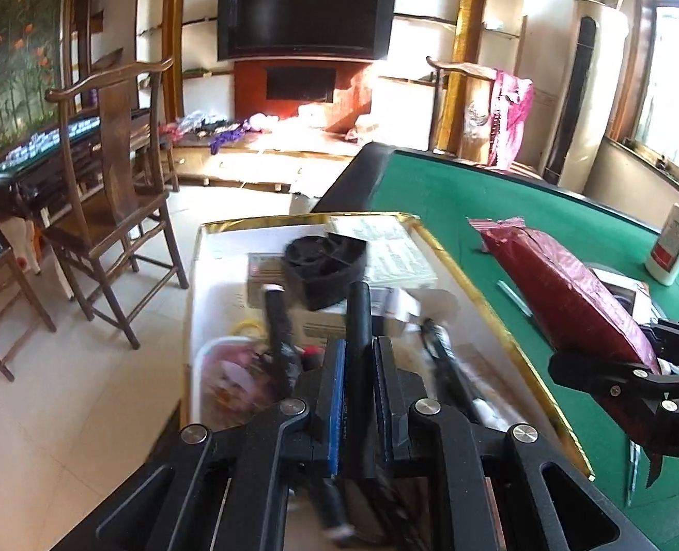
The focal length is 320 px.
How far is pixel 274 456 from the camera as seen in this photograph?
0.062 metres

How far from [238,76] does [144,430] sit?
7.708 feet

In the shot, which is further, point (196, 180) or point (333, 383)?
point (196, 180)

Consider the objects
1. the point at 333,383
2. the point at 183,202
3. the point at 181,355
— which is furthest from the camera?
the point at 183,202

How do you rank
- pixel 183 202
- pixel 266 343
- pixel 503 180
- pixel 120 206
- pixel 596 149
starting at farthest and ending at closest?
pixel 183 202 → pixel 596 149 → pixel 120 206 → pixel 503 180 → pixel 266 343

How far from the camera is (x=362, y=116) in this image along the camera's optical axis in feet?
6.509

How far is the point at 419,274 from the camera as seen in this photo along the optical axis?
10.31 inches

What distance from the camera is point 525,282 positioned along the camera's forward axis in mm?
126

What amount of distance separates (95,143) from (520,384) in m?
1.596

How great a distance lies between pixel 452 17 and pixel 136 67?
1925 mm

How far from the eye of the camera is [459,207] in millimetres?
481

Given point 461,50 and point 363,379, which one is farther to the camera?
point 461,50

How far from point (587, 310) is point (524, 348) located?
0.181 meters

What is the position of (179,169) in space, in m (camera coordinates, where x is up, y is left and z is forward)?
(0.800, 1.229, 2.113)

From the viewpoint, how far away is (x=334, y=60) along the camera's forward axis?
1.818 m

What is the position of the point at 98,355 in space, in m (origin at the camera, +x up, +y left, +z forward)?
(-0.332, 1.001, 1.013)

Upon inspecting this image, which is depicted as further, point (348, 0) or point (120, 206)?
point (348, 0)

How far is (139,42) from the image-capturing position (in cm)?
173.2

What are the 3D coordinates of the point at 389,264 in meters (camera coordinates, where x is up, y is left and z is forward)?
(0.009, -0.042, 0.267)

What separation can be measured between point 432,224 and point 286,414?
0.397m

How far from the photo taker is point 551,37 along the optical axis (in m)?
1.290

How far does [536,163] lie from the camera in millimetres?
1837
